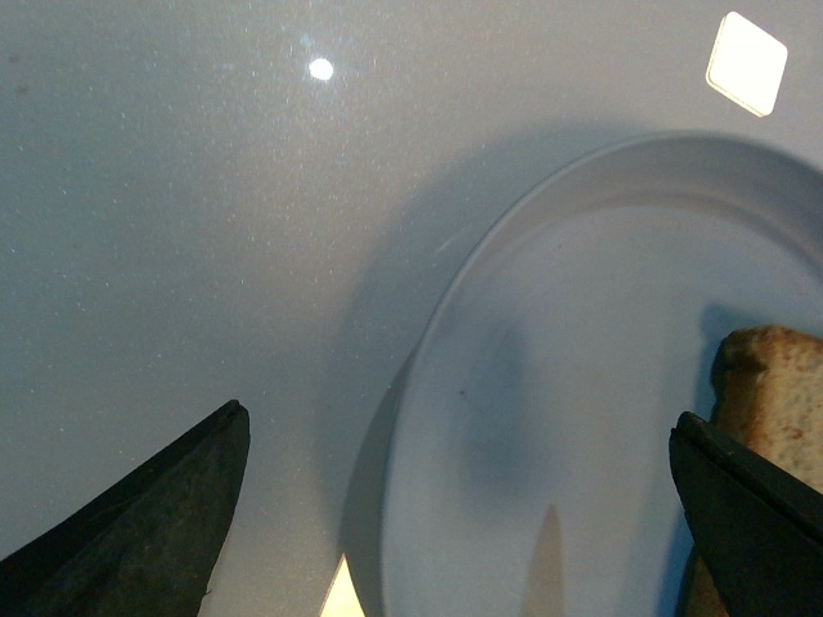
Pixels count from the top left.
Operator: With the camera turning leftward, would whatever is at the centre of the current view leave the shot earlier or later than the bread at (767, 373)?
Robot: later
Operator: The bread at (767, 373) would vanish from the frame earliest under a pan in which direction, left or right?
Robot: left
